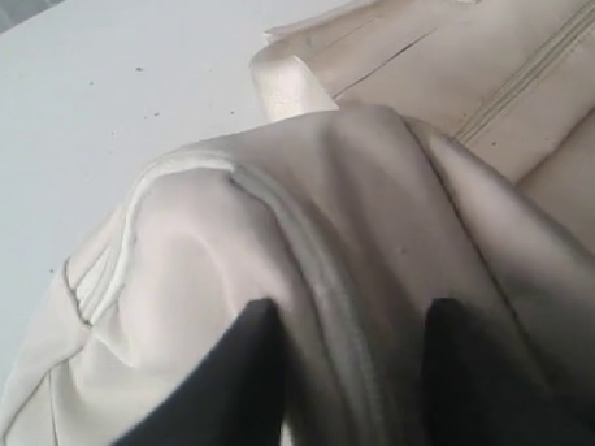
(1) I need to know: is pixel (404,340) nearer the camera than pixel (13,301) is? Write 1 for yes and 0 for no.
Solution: 1
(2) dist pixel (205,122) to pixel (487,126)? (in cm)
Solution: ~17.5 centimeters.
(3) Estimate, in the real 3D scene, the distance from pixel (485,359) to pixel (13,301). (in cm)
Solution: ~33.6 centimeters.
